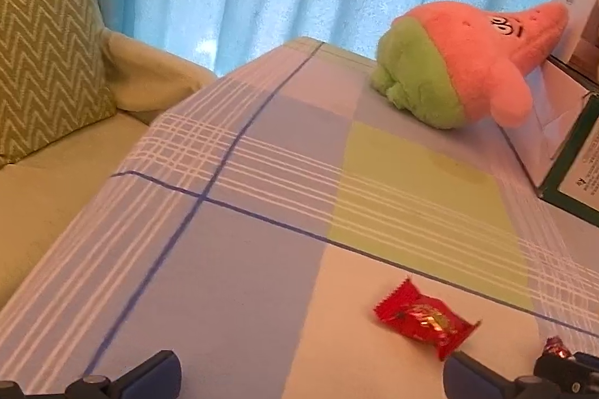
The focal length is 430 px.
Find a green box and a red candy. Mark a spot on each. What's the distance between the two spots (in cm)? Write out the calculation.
Green box: at (590, 157), depth ≈ 34.6 cm
Red candy: at (420, 318), depth ≈ 20.4 cm
Offset in the image plane ≈ 25.5 cm
Depth offset = 34.6 − 20.4 = 14.2 cm
Total distance = √(offset in the image plane² + depth offset²) = √(25.5² + 14.2²) = 29.2 cm
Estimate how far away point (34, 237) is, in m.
0.587
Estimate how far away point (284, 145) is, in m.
0.309
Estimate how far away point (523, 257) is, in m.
0.295
